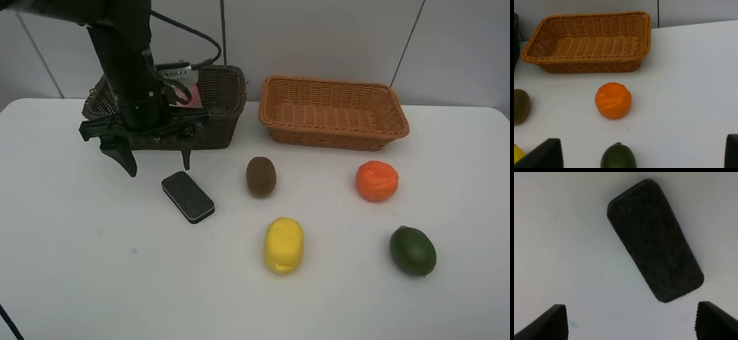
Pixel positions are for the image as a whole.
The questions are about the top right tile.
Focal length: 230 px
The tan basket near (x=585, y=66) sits 53.4 cm from the camera.
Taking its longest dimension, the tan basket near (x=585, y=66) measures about 29.2 cm.
